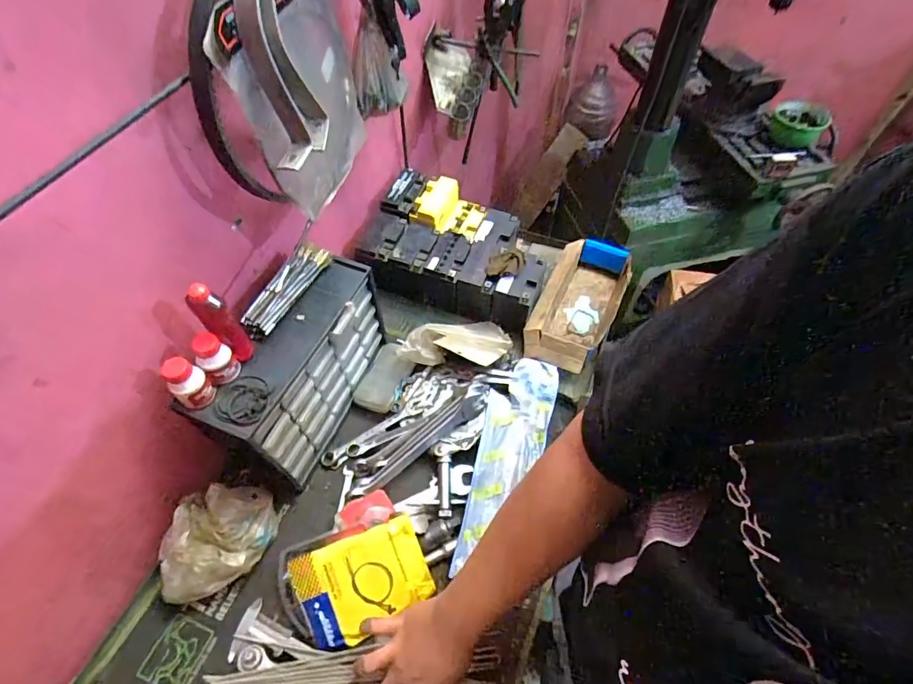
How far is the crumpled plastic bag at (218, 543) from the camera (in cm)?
64.2
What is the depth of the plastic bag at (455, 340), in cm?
81.0
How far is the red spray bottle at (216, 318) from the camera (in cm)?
56.0
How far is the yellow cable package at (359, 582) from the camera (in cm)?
61.9
